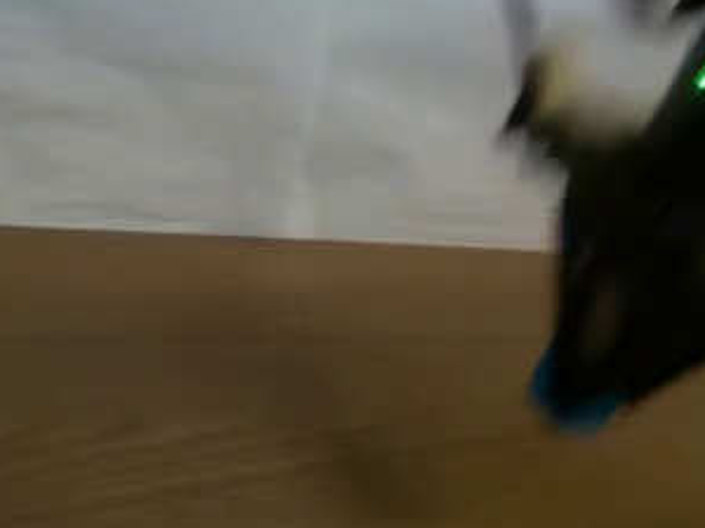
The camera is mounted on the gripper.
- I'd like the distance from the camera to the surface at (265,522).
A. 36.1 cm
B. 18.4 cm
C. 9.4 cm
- A. 36.1 cm
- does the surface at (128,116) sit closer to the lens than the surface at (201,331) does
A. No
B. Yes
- A. No
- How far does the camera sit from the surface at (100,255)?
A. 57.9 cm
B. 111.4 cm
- A. 57.9 cm
